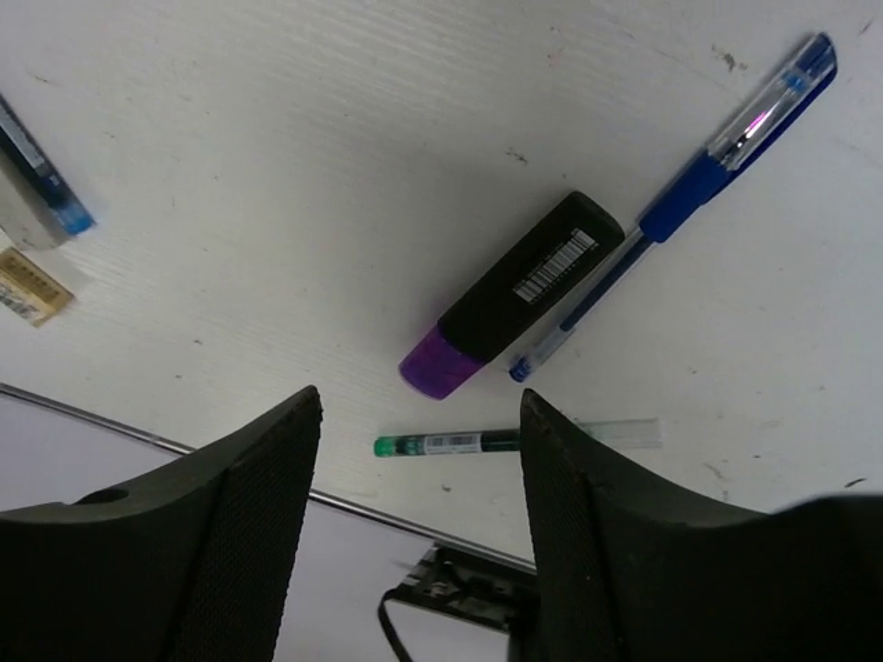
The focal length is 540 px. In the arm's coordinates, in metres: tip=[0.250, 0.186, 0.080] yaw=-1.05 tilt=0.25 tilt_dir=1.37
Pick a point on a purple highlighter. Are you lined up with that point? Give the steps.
Purple highlighter: pixel (512, 297)
Spot straight below the gripper: (461, 259)
Offset right in the picture ≈ 0.021 m
Offset up in the picture ≈ -0.004 m
Picture right, in the arm's axes = (cos(yaw), sin(yaw)) = (cos(-1.05), sin(-1.05)) = (0.498, -0.867)
Picture up, in the arm's axes = (-sin(yaw), cos(yaw)) = (0.867, 0.498)
Move = offset right × picture right + offset up × picture up = 0.021 × (0.498, -0.867) + (-0.004) × (0.867, 0.498) = (0.007, -0.020) m
Target = tip + move = (0.250, 0.186) + (0.007, -0.020) = (0.257, 0.166) m
Distance to move = √(0.007² + (-0.020)²) = 0.021 m
Lined up (within 0.02 m)? 0.021 ≥ 0.02, so no
